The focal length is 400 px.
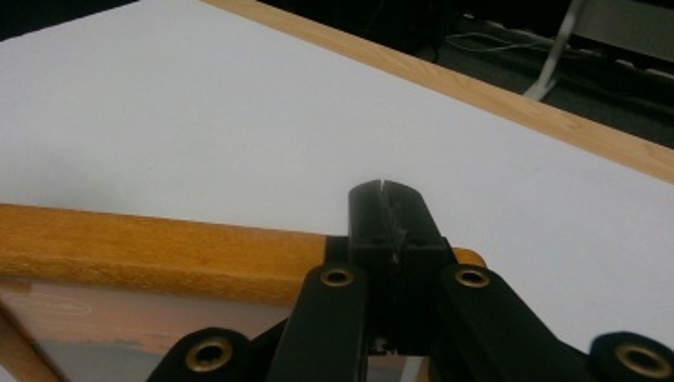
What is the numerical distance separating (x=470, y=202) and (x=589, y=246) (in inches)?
3.30

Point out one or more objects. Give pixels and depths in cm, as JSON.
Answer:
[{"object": "top rail", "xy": [139, 244], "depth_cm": 11.3}]

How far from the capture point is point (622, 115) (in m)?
1.566

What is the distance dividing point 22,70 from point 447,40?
190.2 cm

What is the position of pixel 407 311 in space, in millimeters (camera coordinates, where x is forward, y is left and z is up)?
(78, -14, -24)

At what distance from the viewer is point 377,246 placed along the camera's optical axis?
7.7cm

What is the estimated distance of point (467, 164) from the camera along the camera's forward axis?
328mm

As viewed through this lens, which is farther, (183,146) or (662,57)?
(662,57)

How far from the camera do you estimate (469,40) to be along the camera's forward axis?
199.2cm

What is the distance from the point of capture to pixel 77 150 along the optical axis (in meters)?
0.324

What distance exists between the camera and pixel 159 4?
0.553 metres

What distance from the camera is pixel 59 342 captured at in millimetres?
140

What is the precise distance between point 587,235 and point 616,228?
0.026 metres

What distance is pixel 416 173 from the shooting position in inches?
12.51

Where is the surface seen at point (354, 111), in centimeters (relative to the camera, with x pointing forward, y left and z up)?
(37.9, -1.7, 7.5)

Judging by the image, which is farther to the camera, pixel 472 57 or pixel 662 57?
pixel 472 57

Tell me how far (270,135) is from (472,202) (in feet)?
0.581

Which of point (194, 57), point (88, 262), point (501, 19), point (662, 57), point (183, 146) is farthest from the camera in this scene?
point (501, 19)
